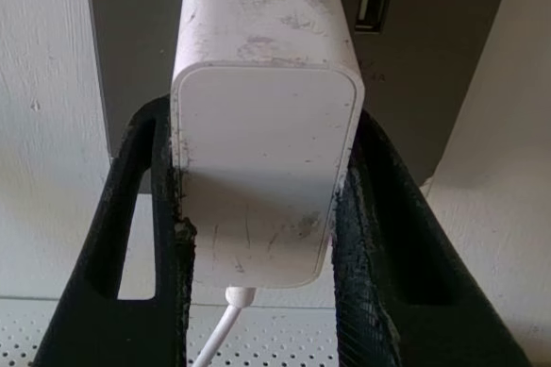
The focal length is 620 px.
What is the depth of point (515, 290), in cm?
19.3
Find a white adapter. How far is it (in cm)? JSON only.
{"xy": [266, 75], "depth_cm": 9.4}
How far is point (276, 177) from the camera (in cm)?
10.7
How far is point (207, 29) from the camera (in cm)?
9.9
